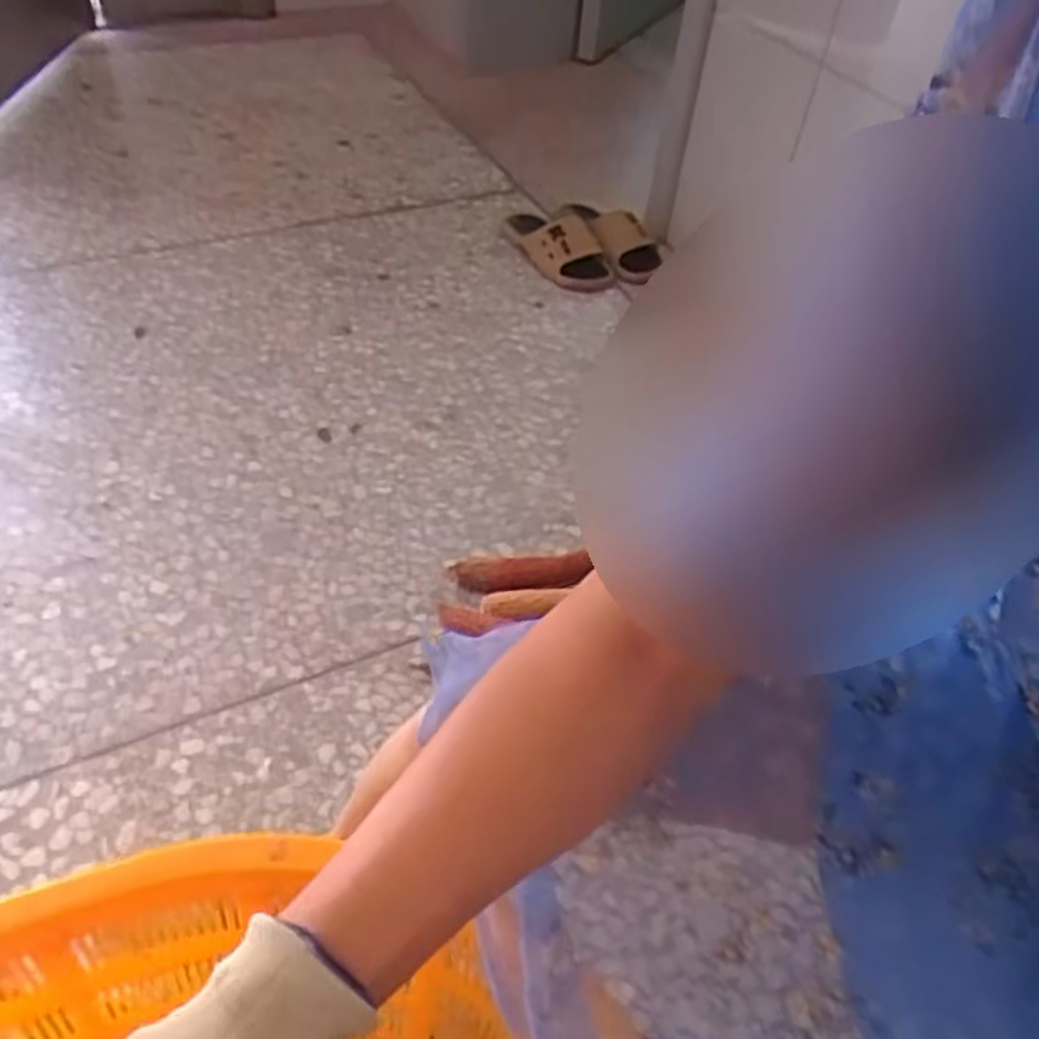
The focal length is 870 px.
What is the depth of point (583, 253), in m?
1.60
